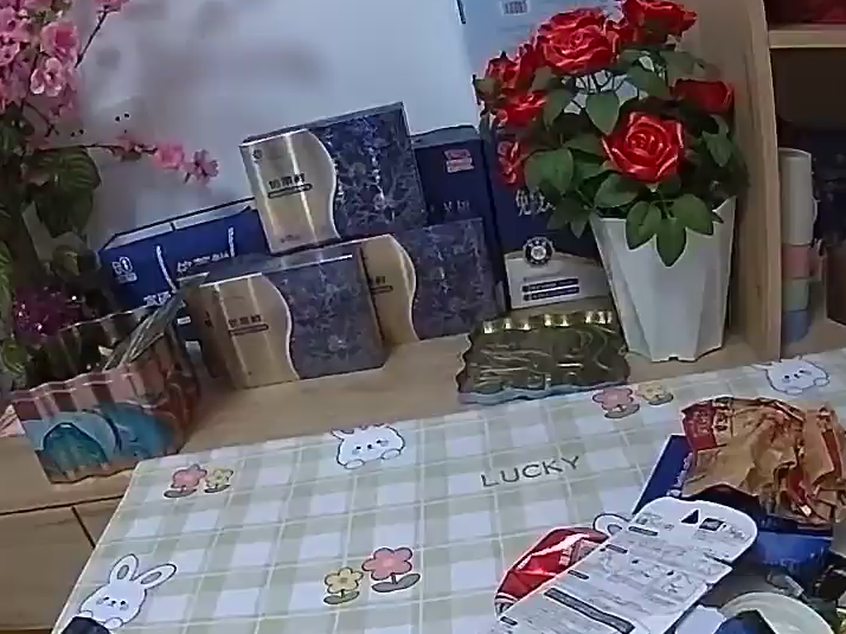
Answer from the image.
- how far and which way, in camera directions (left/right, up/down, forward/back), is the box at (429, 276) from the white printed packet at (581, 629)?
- left: 3 inches, up: 12 inches, forward: 23 inches
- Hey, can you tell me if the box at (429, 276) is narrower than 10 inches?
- yes
